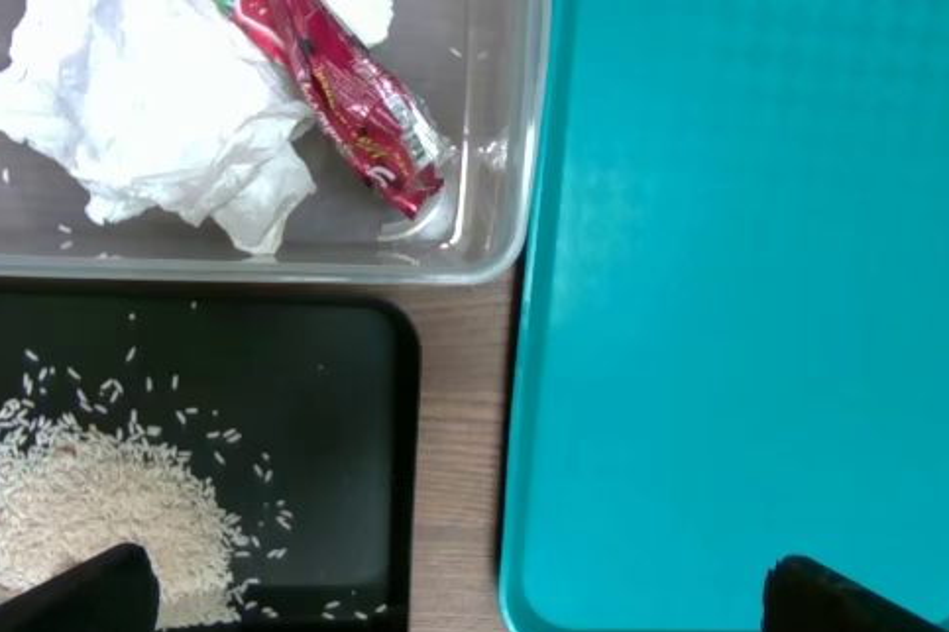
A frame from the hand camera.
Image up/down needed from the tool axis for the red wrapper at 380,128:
up
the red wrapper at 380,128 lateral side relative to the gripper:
left
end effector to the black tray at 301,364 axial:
0.21 m
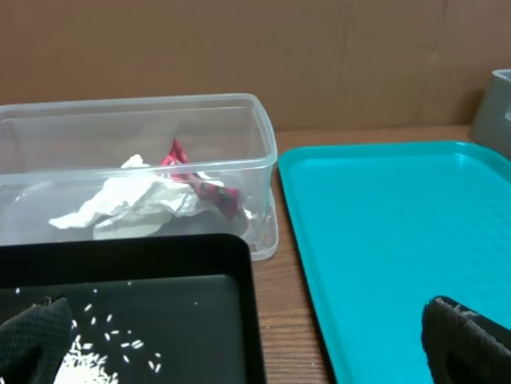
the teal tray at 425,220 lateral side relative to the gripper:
right
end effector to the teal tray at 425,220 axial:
0.27 m
